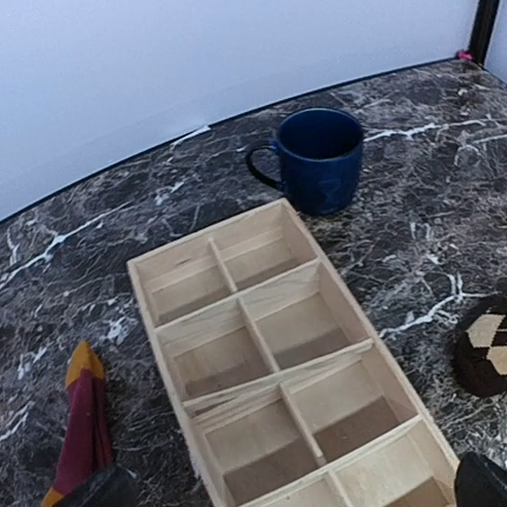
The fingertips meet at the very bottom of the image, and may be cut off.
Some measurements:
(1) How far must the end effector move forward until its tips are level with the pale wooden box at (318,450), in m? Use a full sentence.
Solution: Depth-wise, along the approach, the pale wooden box at (318,450) lies in front of the fingers by 0.135 meters.
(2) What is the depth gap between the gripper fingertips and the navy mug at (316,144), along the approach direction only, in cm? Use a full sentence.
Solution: Measured along the approach axis, the fingertips are short of the navy mug at (316,144) by 38.5 centimeters.
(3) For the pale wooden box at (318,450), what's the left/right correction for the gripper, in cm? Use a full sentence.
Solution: The sideways correction needed to align the end effector with the pale wooden box at (318,450) is 2.1 centimeters right.
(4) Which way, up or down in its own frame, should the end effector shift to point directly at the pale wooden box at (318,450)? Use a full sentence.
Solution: To aim directly at the pale wooden box at (318,450), the end effector must shift, in its own frame, down.
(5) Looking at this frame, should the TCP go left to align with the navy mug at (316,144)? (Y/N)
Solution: N
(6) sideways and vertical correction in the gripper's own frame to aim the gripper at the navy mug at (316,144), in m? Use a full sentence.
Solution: The in-plane displacement from the gripper axis to the navy mug at (316,144) amounts to 0.030 meters right and 0.039 meters up.
